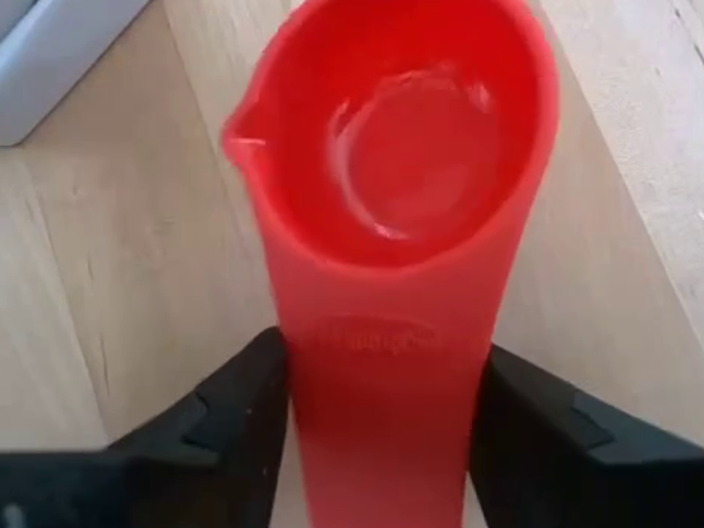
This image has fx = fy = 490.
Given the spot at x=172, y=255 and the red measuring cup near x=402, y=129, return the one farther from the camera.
the spot at x=172, y=255
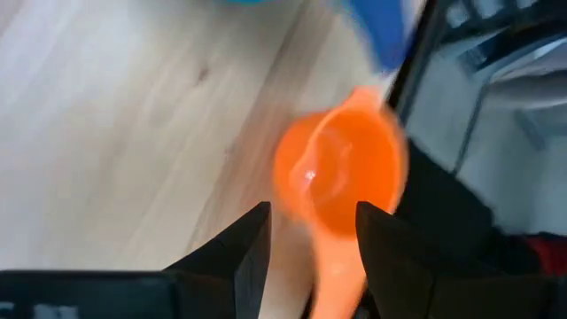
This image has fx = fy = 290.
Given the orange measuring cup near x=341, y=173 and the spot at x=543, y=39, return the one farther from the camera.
the spot at x=543, y=39
